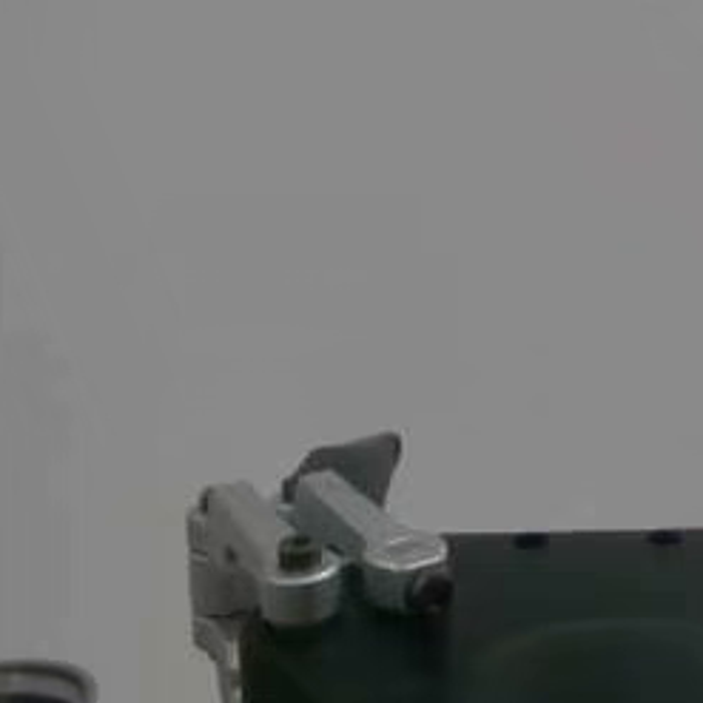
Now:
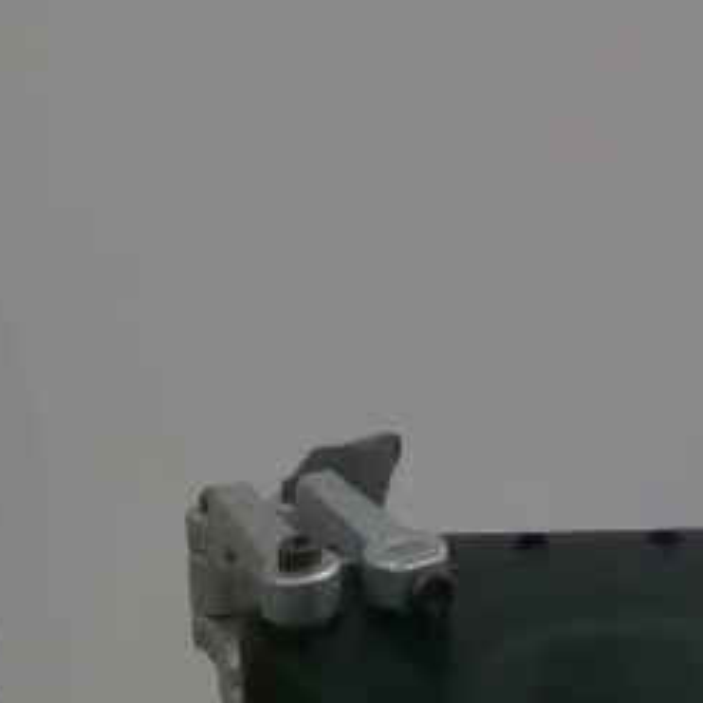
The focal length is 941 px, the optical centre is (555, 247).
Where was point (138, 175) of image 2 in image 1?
[200, 208]
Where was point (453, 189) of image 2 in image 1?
[509, 203]
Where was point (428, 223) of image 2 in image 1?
[486, 239]
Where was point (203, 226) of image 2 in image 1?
[266, 255]
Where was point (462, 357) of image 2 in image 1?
[527, 370]
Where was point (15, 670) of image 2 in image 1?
[113, 696]
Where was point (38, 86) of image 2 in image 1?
[99, 127]
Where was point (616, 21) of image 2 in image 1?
[662, 24]
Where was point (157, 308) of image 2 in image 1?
[227, 338]
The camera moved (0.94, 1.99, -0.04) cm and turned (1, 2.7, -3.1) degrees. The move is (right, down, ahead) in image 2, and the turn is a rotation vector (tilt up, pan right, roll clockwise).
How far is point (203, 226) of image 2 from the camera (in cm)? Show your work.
In image 1: (266, 255)
Lens distortion: small
Without the rotation = (266, 255) rotated by (-1, -2.7, 3.1) degrees = (216, 255)
Parallax in y = 255 - 226 = 29 px
Pixels from centre = 255 - 247 = 8 px
Depth = (focal length · move down - pixels from centre · move ahead) / parallax = (941 · 1.99 - 8 · (-0.04)) / 29 = (1872.59 - (-0.32)) / 29 = 1872.91 / 29 = 64.6 cm
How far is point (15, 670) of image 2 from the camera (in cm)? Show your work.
In image 1: (113, 696)
Lens distortion: too large to triangulate
Estimated depth ≈ 59.2 cm
